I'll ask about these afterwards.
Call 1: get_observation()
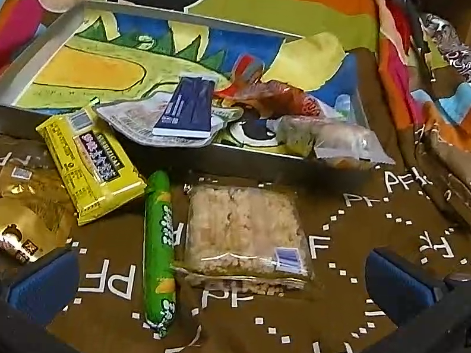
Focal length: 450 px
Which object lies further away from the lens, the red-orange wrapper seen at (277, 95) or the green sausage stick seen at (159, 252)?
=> The red-orange wrapper.
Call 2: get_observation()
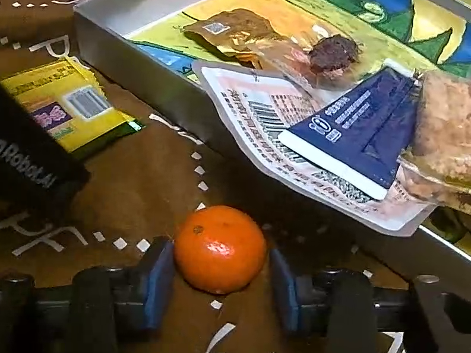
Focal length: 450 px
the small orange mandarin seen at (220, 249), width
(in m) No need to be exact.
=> 0.03 meters.
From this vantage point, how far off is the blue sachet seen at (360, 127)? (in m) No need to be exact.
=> 0.19 meters.
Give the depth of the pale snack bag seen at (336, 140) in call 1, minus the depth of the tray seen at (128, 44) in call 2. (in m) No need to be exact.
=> 0.08 meters.
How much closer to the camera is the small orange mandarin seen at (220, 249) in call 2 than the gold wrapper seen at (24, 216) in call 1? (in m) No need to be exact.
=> 0.12 meters.
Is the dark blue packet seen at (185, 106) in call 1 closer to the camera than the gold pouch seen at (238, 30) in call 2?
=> No.
